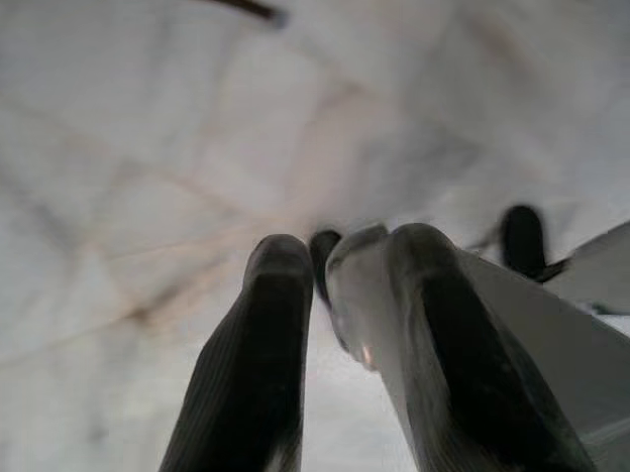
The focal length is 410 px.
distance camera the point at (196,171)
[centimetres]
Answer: Roughly 64 centimetres
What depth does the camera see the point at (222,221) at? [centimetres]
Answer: Roughly 64 centimetres
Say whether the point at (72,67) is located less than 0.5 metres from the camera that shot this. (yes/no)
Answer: No
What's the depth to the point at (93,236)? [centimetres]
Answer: Roughly 65 centimetres
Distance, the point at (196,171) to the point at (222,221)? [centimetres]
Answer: Roughly 9 centimetres
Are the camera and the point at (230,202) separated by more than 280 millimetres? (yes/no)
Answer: Yes
